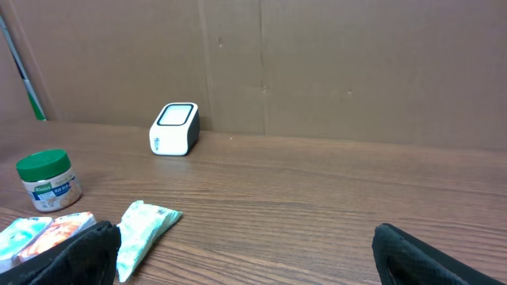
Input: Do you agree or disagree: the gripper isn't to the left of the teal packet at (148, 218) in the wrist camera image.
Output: Agree
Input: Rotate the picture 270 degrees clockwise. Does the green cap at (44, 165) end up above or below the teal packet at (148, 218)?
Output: Below
